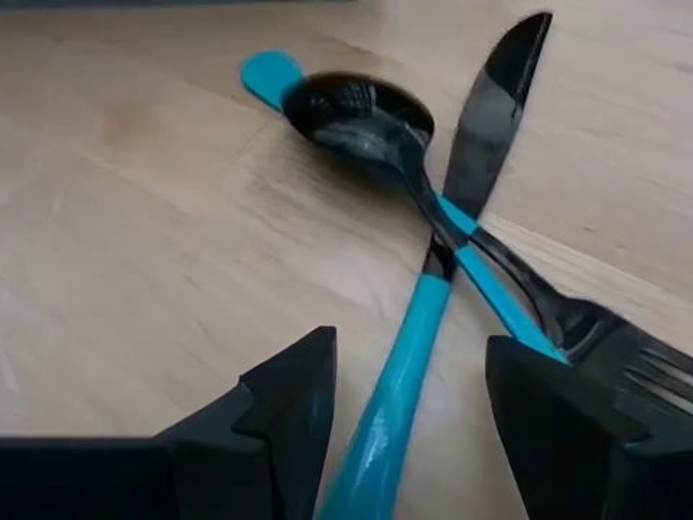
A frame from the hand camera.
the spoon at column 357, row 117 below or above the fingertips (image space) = above
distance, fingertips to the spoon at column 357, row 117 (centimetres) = 8
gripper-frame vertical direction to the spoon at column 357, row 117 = up
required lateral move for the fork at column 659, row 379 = right
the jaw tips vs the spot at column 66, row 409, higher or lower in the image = higher
